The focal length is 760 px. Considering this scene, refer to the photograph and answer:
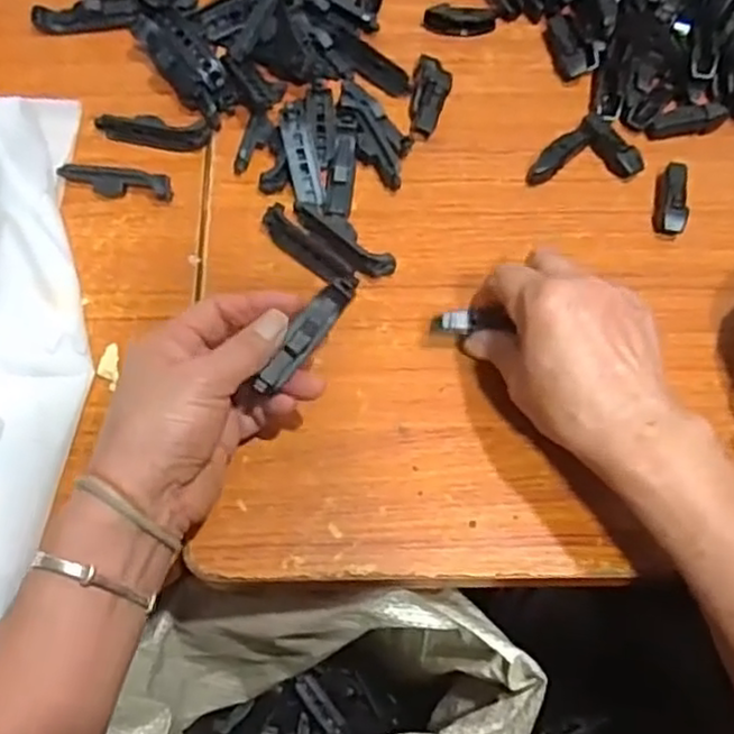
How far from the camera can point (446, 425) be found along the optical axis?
440mm

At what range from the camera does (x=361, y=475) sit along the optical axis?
1.393 feet

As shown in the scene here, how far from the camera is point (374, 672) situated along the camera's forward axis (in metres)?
0.65

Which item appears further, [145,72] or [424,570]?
[145,72]

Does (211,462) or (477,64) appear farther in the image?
(477,64)

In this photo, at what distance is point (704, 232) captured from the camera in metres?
0.51

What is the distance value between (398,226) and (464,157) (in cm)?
7.2

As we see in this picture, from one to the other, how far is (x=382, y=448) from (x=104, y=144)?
282 millimetres

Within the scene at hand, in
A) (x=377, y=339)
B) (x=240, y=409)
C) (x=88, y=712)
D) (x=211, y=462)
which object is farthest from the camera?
(x=377, y=339)

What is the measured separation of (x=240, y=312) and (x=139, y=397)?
0.263 feet

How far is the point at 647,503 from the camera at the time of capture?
0.34 metres

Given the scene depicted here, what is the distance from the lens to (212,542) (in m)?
0.40

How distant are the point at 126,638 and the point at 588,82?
47.3 centimetres

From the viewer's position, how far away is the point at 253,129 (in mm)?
519

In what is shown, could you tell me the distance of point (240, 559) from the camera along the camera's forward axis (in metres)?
0.40

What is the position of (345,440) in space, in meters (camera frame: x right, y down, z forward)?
(-0.013, 0.043, 0.434)

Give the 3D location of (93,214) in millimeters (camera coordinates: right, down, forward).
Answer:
(-177, -98, 494)

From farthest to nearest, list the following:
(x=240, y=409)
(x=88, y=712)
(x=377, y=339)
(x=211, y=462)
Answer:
(x=377, y=339) > (x=240, y=409) > (x=211, y=462) > (x=88, y=712)

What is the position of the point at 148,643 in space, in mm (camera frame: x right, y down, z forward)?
(-147, 187, 497)

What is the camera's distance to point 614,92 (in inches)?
21.44

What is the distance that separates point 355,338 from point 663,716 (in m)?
0.30

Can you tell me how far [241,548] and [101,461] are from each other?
10.0 cm

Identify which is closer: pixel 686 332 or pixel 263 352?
pixel 263 352
